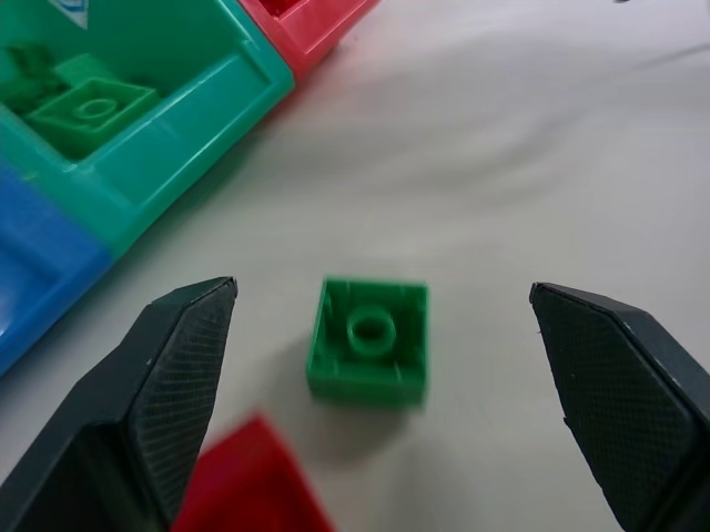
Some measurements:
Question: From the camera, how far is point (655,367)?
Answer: 6.4 cm

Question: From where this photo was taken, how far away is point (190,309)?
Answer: 7.6 cm

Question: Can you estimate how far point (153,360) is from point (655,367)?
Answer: 7.4 cm

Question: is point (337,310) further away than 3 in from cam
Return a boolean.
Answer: true

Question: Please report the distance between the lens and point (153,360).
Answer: 6.3 cm

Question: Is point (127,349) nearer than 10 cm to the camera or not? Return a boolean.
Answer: true

